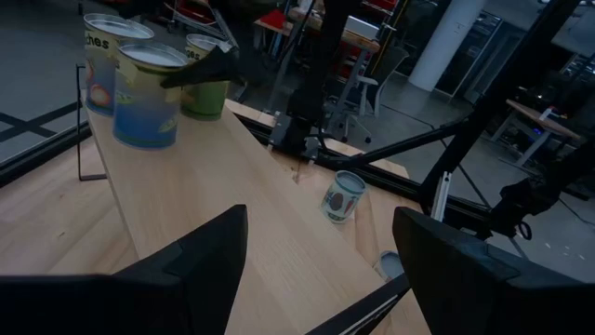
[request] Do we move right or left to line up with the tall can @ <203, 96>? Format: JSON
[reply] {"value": "left"}
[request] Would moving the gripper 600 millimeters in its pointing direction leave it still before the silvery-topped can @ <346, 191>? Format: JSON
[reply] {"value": false}
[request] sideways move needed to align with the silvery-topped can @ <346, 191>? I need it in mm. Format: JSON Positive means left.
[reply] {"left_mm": -73}
